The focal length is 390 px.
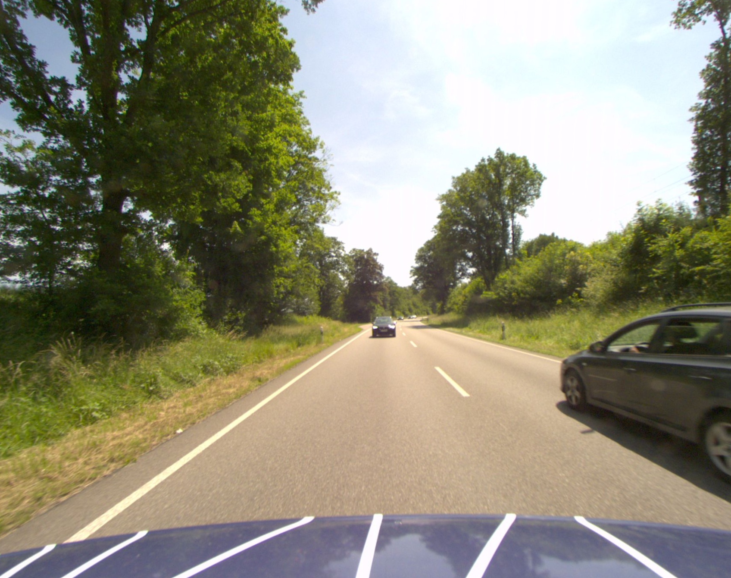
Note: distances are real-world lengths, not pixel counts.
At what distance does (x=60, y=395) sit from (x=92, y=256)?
8.47 m

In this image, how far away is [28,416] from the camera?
253 inches

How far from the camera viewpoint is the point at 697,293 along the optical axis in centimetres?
1595

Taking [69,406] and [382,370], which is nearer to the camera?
[69,406]

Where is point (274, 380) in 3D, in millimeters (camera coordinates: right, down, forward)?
(-2374, 2429, 10303)

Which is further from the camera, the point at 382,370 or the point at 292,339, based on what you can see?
the point at 292,339

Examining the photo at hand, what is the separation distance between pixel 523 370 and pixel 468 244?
44358mm

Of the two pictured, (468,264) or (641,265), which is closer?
(641,265)

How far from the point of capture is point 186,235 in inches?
946

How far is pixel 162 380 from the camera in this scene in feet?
28.7

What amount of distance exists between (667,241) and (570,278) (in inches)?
426

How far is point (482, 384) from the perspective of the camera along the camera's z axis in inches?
351

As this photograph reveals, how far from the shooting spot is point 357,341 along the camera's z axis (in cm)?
2503

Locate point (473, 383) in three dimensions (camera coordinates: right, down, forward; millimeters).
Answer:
(2553, 2240, 8985)

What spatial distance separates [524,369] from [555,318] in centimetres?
1598

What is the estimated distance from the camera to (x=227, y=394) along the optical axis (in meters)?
8.50

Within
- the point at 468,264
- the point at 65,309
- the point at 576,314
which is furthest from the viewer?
the point at 468,264

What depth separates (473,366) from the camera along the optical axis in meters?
11.6

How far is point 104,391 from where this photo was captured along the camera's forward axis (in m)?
7.10

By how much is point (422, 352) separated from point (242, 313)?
8.97 m

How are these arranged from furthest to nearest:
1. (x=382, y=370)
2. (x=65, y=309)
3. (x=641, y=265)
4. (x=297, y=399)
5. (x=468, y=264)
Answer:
(x=468, y=264), (x=641, y=265), (x=65, y=309), (x=382, y=370), (x=297, y=399)

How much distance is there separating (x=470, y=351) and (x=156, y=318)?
1190cm

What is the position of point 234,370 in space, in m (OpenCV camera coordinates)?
(-3.94, 2.51, 11.90)
